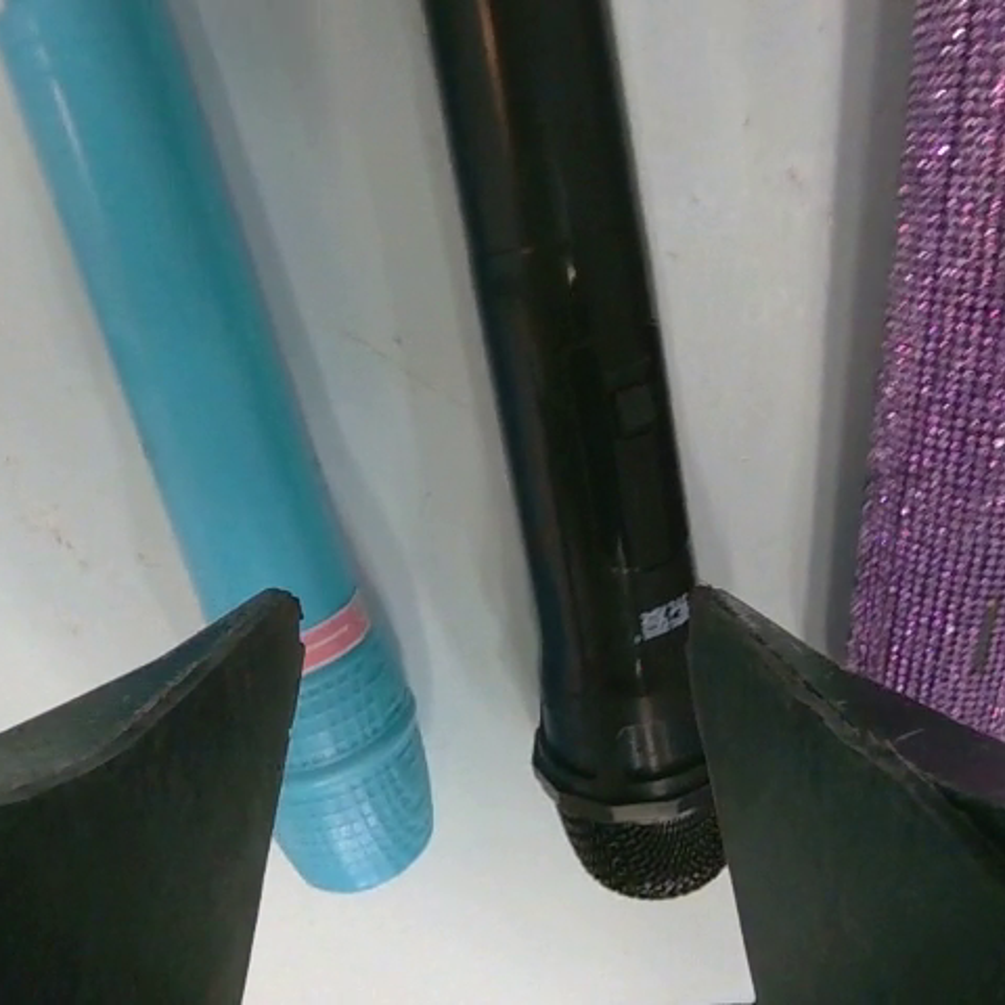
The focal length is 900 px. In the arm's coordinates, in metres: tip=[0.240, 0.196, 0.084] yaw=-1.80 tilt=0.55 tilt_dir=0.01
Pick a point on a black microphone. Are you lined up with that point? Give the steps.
Black microphone: at (524, 51)
Spot straight below the gripper: (523, 523)
Gap right in the image ≈ -0.001 m
Gap up in the image ≈ 0.088 m
Image right, in the arm's axes = (cos(yaw), sin(yaw)) = (cos(-1.80), sin(-1.80)) = (-0.227, -0.974)
Image up, in the arm's axes = (-sin(yaw), cos(yaw)) = (0.974, -0.227)
Move = gap right × image right + gap up × image up = -0.001 × (-0.227, -0.974) + 0.088 × (0.974, -0.227) = (0.086, -0.019) m
New position = tip + move = (0.240, 0.196) + (0.086, -0.019) = (0.326, 0.177) m
Length of the move = √(0.086² + (-0.019)²) = 0.088 m
Lined up (within 0.02 m)? 0.088 ≥ 0.02, so no
